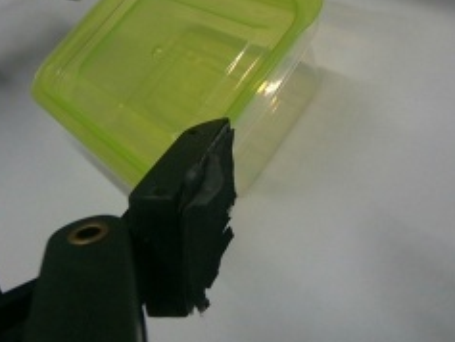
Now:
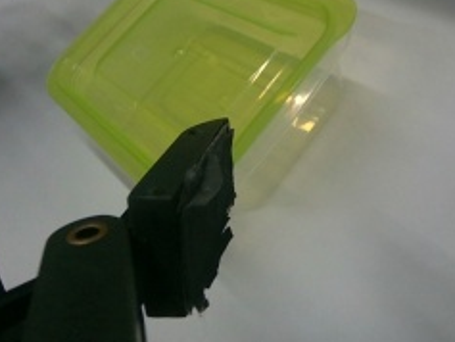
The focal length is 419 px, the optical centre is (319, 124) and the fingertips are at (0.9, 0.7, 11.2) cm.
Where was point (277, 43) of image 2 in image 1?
[250, 36]
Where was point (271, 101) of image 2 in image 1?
[244, 91]
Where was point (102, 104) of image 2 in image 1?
[85, 105]
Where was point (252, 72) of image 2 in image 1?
[227, 64]
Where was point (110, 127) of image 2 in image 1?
[93, 127]
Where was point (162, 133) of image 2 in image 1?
[148, 132]
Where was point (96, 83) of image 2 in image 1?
[81, 87]
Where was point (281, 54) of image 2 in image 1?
[254, 46]
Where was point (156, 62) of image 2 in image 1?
[136, 62]
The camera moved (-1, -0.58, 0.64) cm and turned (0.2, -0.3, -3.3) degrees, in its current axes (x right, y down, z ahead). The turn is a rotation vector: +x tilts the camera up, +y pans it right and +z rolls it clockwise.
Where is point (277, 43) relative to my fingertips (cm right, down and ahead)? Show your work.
In image 1: (250, 36)
Lens distortion: small
Corrected for the turn = (250, 36) rotated by (-0.2, 0.3, 3.3) degrees = (257, 34)
Parallax in x = 257 - 277 = -20 px
Pixels from centre = 257 - 319 = -62 px
Depth = (focal length * move right - pixels from centre * move ahead) / parallax = (419 * (-1) - (-62) * 0.64) / (-20) = (-419 - (-39.68)) / (-20) = -379.32 / (-20) = 19.0 cm
Right of the camera = (x - centre x) * depth / focal length = (277 - 319) * 19.0 / 419 = -1.9 cm
Down from the camera = (y - centre y) * depth / focal length = (43 - 124) * 19.0 / 419 = -3.7 cm
From the fingertips = (right, down, depth) - fingertips = (-1.9, -3.7, 19.0) - (0.9, 0.7, 11.2) = (-2.8, -4.4, 7.8) cm
Is that point where the fingertips would close? no
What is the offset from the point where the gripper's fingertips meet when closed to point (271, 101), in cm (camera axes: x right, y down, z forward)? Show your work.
In image 1: (244, 91)
Lens distortion: small
Corrected for the turn = (244, 91) rotated by (-0.2, 0.3, 3.3) degrees = (248, 88)
Parallax in x = 248 - 271 = -23 px
Pixels from centre = 248 - 319 = -71 px
Depth = (focal length * move right - pixels from centre * move ahead) / parallax = (419 * (-1) - (-71) * 0.64) / (-23) = (-419 - (-45.44)) / (-23) = -373.56 / (-23) = 16.2 cm
Right of the camera = (x - centre x) * depth / focal length = (271 - 319) * 16.2 / 419 = -1.9 cm
Down from the camera = (y - centre y) * depth / focal length = (101 - 124) * 16.2 / 419 = -0.9 cm
From the fingertips = (right, down, depth) - fingertips = (-1.9, -0.9, 16.2) - (0.9, 0.7, 11.2) = (-2.8, -1.6, 5.0) cm
Is that point where the fingertips would close? no
